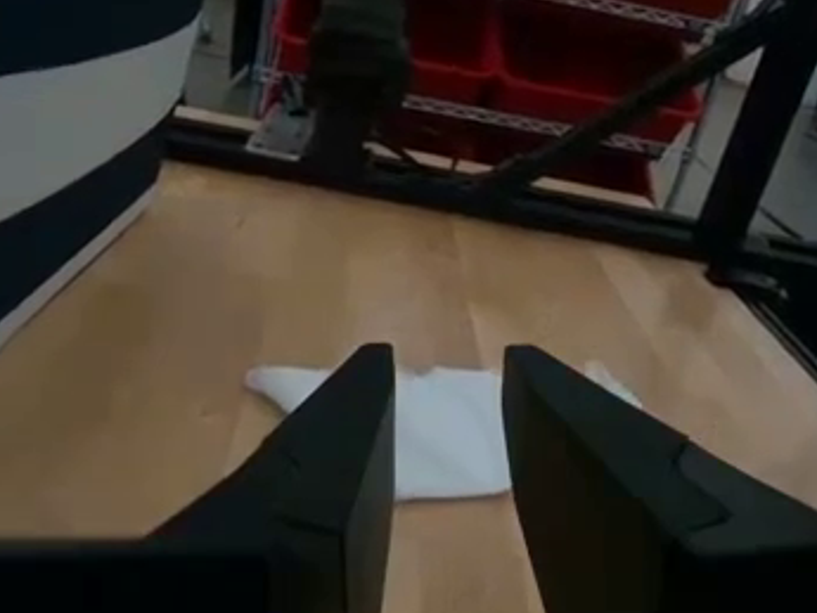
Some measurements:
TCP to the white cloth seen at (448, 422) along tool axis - 23.8 cm
